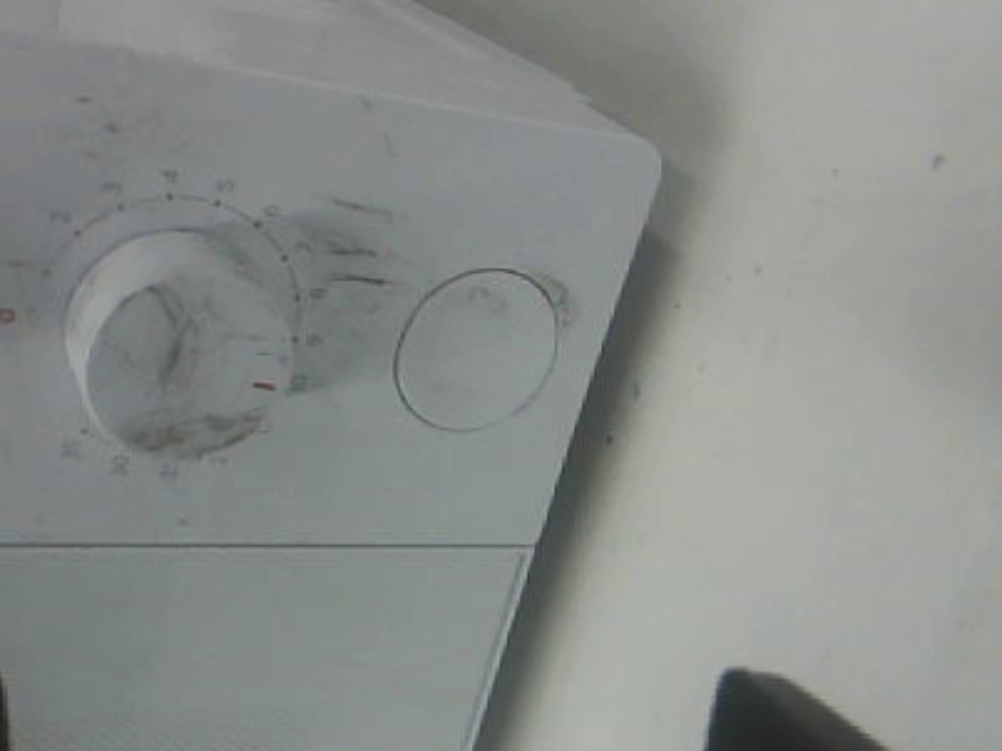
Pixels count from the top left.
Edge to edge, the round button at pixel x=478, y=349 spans 1.4 inches.
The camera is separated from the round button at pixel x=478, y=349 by 9.7 inches.
